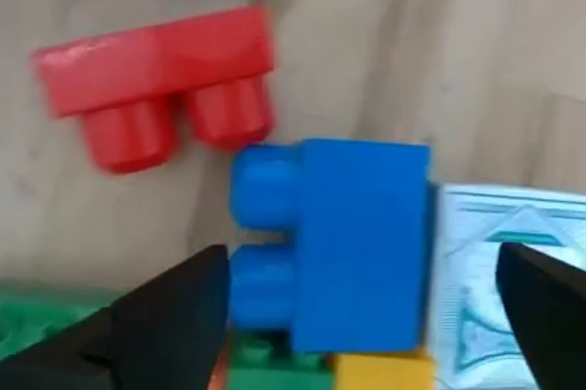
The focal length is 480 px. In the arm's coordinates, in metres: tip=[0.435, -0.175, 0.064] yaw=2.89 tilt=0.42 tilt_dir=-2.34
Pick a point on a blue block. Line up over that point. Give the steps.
Blue block: pixel (335, 245)
Spot straight below the gripper: (320, 239)
Error right in the image ≈ 0.005 m
Error up in the image ≈ -0.002 m
Image right, in the arm's axes = (cos(yaw), sin(yaw)) = (cos(2.89), sin(2.89)) = (-0.969, 0.249)
Image up, in the arm's axes = (-sin(yaw), cos(yaw)) = (-0.249, -0.969)
Move = error right × image right + error up × image up = 0.005 × (-0.969, 0.249) + (-0.002) × (-0.249, -0.969) = (-0.004, 0.003) m
Target = tip + move = (0.435, -0.175) + (-0.004, 0.003) = (0.431, -0.172) m
Distance to move = √((-0.004)² + 0.003²) = 0.005 m
Lined up before the move (within 0.02 m)? 0.005 < 0.02, so yes
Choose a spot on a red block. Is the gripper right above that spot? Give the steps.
Red block: pixel (159, 80)
Spot straight below the gripper: (320, 239)
Error right in the image ≈ -0.049 m
Error up in the image ≈ 0.048 m
Image right, in the arm's axes = (cos(yaw), sin(yaw)) = (cos(2.89), sin(2.89)) = (-0.969, 0.249)
Image up, in the arm's axes = (-sin(yaw), cos(yaw)) = (-0.249, -0.969)
Move = error right × image right + error up × image up = -0.049 × (-0.969, 0.249) + 0.048 × (-0.249, -0.969) = (0.036, -0.059) m
Target = tip + move = (0.435, -0.175) + (0.036, -0.059) = (0.471, -0.234) m
Distance to move = √(0.036² + (-0.059)²) = 0.069 m
Lined up (within 0.02 m)? 0.069 ≥ 0.02, so no
